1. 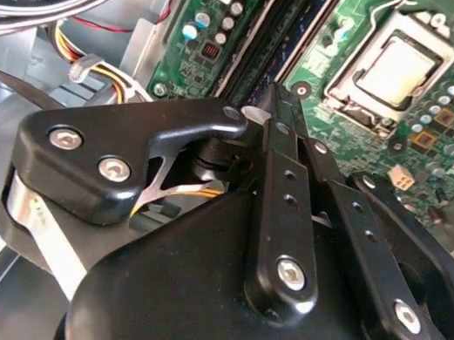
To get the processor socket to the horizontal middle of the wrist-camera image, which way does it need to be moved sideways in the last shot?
left
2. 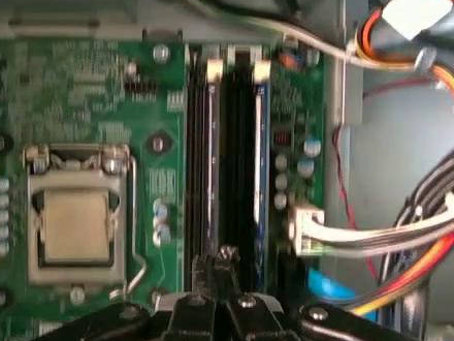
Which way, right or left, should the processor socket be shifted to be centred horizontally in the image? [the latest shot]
right
